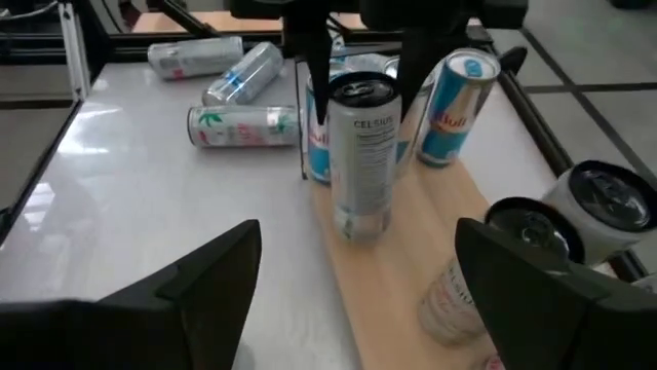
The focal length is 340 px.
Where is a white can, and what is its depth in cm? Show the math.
Position in the image: (601, 195)
Opposite edges: (577, 165), (631, 244)
Apparent size = √((631 − 577)² + (244 − 165)²) = 96 px
Actual size ≈ 5.7 cm
Depth = focal length × actual size ÷ apparent size = 340 × 5.7 ÷ 96 = 20.2 cm
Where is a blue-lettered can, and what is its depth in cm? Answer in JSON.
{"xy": [318, 157], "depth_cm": 36.2}
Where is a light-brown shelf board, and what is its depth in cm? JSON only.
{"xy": [386, 270], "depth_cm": 33.8}
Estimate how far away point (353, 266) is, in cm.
34.1
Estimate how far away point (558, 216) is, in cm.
20.0
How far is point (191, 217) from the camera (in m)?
0.42
